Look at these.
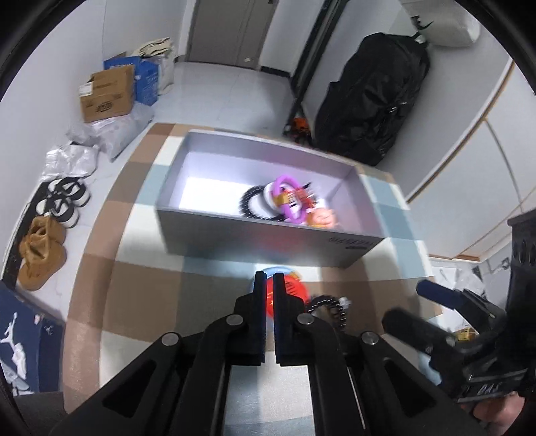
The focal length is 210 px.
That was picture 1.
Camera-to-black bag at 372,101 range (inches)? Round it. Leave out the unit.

14

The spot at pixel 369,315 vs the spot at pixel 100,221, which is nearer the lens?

spot at pixel 100,221

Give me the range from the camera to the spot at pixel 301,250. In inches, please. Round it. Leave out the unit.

6

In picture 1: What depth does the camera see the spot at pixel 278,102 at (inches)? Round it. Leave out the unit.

54

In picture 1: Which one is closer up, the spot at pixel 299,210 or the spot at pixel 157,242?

spot at pixel 157,242

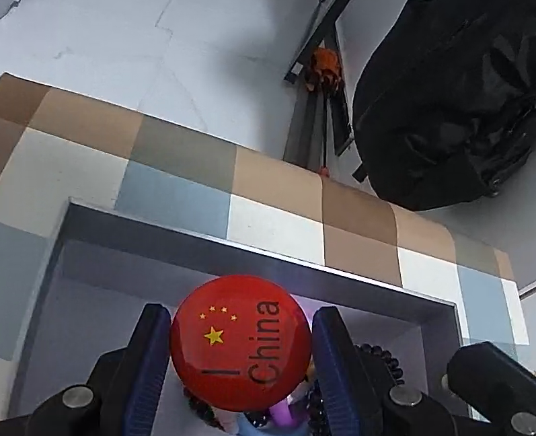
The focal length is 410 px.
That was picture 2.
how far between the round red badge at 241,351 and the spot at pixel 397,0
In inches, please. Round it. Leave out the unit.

42

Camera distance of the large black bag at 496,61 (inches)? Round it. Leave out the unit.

14

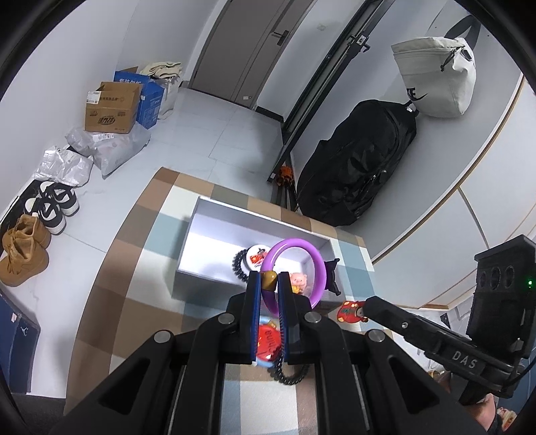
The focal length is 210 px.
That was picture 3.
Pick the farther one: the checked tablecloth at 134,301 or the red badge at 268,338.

red badge

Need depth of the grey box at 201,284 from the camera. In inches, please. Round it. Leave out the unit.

6

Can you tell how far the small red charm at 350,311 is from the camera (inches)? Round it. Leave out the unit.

6

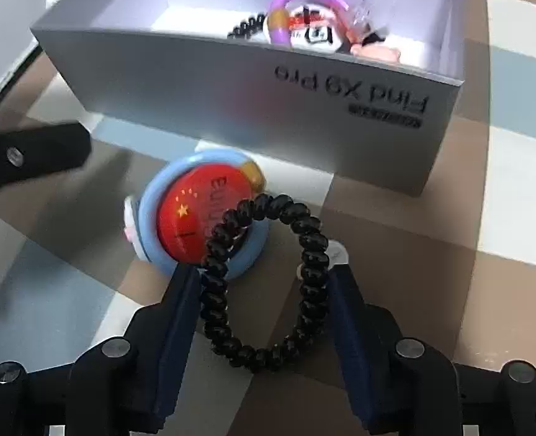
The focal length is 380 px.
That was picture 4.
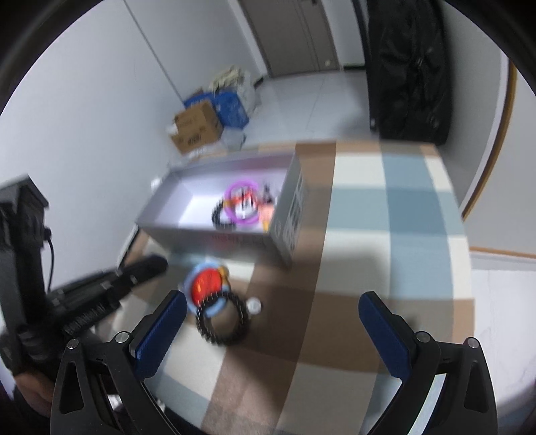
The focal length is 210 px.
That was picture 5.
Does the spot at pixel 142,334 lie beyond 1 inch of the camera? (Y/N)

Y

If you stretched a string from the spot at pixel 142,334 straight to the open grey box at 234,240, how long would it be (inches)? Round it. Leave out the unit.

4

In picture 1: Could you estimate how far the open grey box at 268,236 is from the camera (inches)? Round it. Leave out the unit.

6

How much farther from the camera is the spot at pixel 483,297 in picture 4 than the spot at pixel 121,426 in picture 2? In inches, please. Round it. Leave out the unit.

2

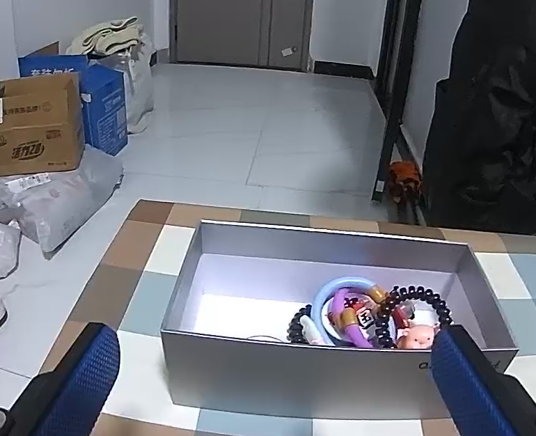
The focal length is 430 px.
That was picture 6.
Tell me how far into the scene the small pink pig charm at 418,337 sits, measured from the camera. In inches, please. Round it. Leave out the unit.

10

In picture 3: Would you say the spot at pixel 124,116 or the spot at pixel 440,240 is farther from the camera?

spot at pixel 124,116

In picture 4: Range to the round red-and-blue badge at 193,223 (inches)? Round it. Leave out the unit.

5

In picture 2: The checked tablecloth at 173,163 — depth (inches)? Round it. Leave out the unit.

9

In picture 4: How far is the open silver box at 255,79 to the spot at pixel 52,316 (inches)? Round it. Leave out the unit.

5

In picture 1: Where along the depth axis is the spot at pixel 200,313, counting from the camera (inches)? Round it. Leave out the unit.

6

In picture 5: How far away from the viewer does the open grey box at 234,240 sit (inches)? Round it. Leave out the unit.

6

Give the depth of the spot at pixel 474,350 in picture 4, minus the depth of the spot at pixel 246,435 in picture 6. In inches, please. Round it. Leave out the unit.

-4

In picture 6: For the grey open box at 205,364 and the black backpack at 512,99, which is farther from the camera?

black backpack

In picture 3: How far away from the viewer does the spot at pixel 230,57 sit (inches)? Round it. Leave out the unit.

65

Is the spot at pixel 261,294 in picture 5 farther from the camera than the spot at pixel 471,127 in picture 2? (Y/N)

N

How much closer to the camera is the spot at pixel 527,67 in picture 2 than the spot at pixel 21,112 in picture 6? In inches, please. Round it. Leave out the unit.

22

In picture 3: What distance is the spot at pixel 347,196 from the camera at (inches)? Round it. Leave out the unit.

21

